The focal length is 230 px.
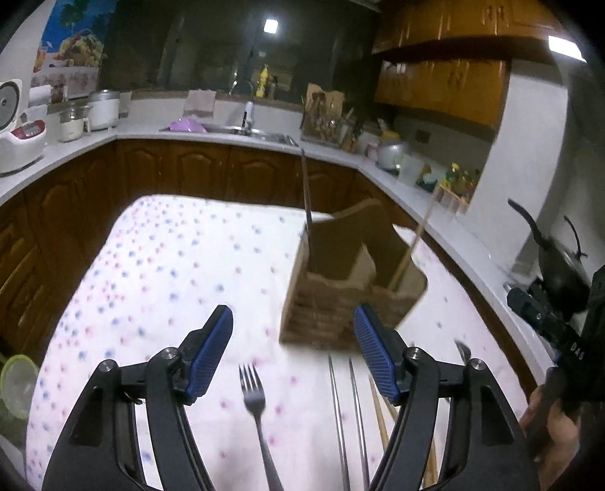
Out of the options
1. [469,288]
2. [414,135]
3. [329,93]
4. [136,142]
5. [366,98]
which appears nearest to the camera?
[469,288]

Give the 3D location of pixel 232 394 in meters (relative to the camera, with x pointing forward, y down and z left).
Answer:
(0.209, 0.157, 0.063)

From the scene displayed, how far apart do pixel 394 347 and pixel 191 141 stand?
4.226 ft

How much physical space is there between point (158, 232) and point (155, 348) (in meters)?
0.252

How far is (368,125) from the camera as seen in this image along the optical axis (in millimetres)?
1658

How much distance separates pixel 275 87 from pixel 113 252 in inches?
64.72

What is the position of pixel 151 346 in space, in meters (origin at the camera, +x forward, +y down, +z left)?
(0.224, 0.117, 0.167)

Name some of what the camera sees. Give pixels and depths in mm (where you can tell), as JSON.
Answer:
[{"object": "metal chopstick", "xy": [306, 200]}, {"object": "wooden chopstick", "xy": [410, 245]}, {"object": "dotted tablecloth", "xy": [170, 272], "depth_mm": 331}, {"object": "dish rack", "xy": [325, 121], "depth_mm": 1422}, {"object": "rice cooker", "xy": [20, 131]}, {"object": "fork", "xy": [257, 416], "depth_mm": 195}]

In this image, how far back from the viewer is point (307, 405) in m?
0.218

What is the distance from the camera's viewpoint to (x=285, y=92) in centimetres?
153.3

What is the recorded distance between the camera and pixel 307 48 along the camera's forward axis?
1.344m

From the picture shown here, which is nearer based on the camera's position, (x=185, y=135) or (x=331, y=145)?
(x=185, y=135)

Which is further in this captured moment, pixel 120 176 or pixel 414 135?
pixel 414 135

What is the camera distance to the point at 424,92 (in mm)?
976

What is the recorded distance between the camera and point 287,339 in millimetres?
281

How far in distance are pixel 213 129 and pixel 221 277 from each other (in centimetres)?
140.3

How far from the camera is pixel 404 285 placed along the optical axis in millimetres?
262

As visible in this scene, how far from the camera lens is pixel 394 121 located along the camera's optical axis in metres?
1.716
